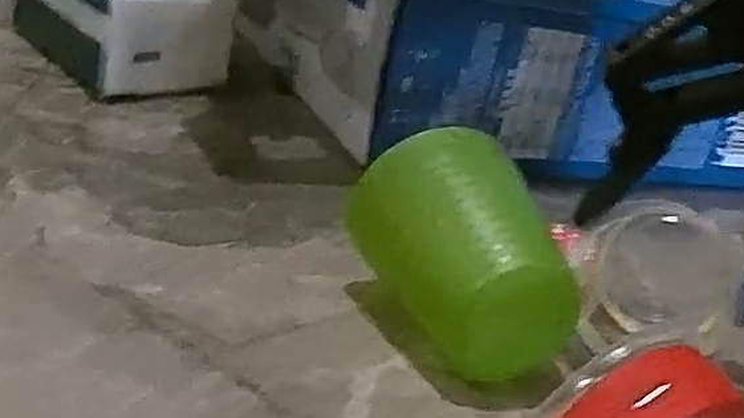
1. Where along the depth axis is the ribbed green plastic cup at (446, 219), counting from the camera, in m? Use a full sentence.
The ribbed green plastic cup at (446, 219) is at a depth of 0.36 m.
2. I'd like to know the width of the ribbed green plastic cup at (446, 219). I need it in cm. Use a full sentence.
From the image, the width of the ribbed green plastic cup at (446, 219) is estimated at 6 cm.
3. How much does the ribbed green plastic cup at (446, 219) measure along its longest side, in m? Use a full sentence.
The overall length of the ribbed green plastic cup at (446, 219) works out to 0.10 m.
